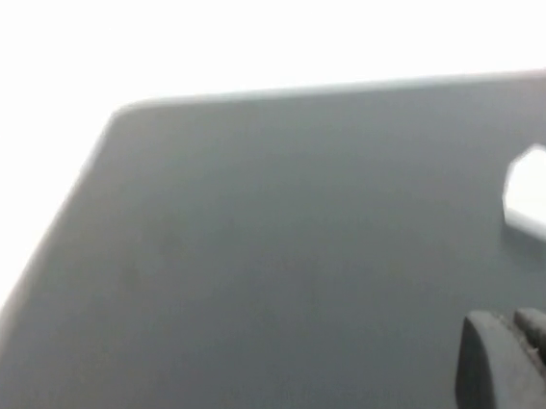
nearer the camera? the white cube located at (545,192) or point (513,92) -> white cube located at (545,192)
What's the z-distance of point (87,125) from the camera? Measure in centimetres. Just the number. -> 59.9
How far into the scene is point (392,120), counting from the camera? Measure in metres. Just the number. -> 0.560
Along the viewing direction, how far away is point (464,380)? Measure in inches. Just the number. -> 4.4
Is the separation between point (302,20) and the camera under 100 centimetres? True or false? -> true
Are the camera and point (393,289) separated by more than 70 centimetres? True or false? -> false
